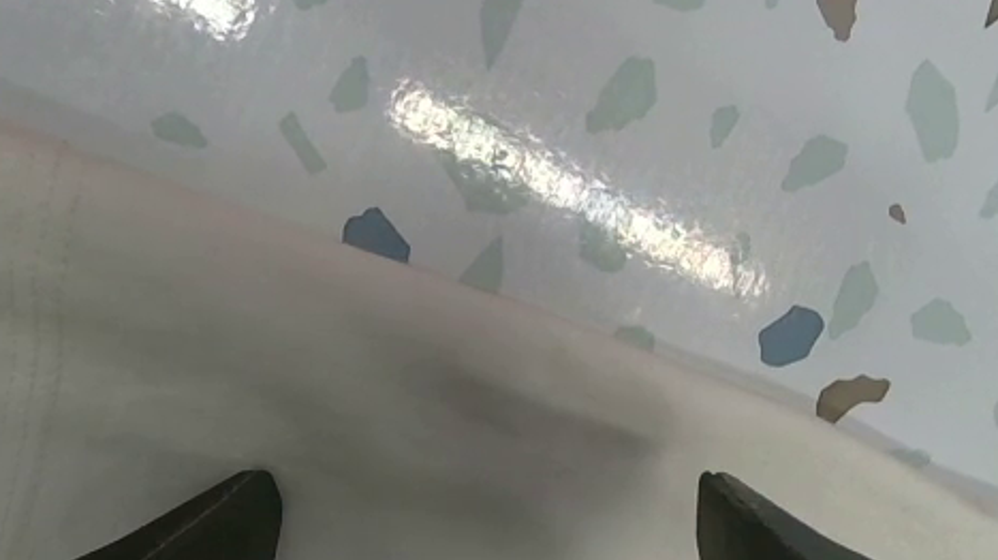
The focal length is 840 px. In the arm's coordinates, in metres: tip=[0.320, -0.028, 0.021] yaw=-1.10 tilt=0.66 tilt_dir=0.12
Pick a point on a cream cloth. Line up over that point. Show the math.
Cream cloth: pixel (80, 340)
Going straight down, the gripper lands at: (469, 468)
Error right in the picture: about -0.065 m
Error up in the picture: about 0.029 m
Picture right, in the arm's axes = (cos(yaw), sin(yaw)) = (cos(-1.10), sin(-1.10)) = (0.454, -0.891)
Picture up, in the arm's axes = (-sin(yaw), cos(yaw)) = (0.891, 0.454)
Move = error right * picture right + error up * picture up = -0.065 * (0.454, -0.891) + 0.029 * (0.891, 0.454) = (-0.004, 0.071) m
Goal = tip + move = (0.320, -0.028) + (-0.004, 0.071) = (0.316, 0.043) m
Distance to move = sqrt((-0.004)^2 + 0.071^2) = 0.071 m
Lined up before the move (within 0.02 m)? 0.071 >= 0.02, so no
